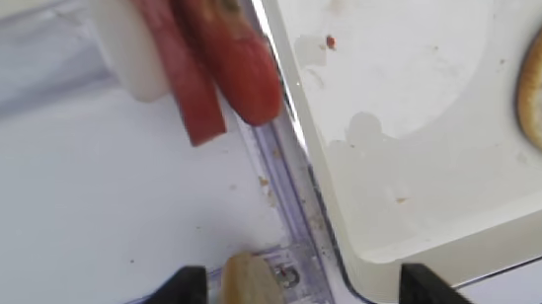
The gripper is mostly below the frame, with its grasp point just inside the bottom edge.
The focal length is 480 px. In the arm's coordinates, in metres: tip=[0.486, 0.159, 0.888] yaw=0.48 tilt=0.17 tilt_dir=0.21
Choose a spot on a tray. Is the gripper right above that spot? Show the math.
Tray: at (399, 162)
Where the gripper would land: (260, 148)
Error right in the picture ~ 0.068 m
Error up in the picture ~ -0.010 m
Picture right, in the arm's axes = (cos(yaw), sin(yaw)) = (cos(0.48), sin(0.48)) = (0.887, 0.462)
Picture up, in the arm's axes = (-sin(yaw), cos(yaw)) = (-0.462, 0.887)
Move = error right * picture right + error up * picture up = 0.068 * (0.887, 0.462) + (-0.010) * (-0.462, 0.887) = (0.065, 0.023) m
Target = tip + move = (0.486, 0.159) + (0.065, 0.023) = (0.551, 0.182) m
Distance to move = sqrt(0.065**2 + 0.023**2) = 0.069 m
Lined up (within 0.02 m)? 0.069 >= 0.02, so no
